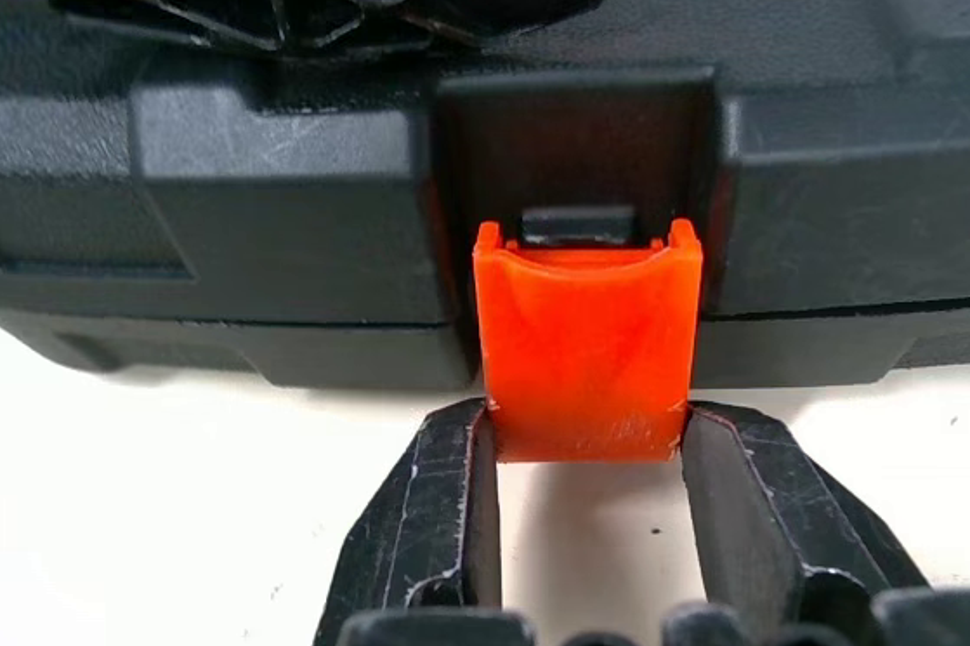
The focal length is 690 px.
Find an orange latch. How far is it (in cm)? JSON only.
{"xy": [585, 329], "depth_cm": 8.7}
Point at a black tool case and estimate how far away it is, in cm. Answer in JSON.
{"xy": [882, 157], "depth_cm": 7.3}
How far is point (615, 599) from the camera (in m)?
0.11
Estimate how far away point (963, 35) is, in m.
0.07
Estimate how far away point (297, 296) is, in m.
0.09
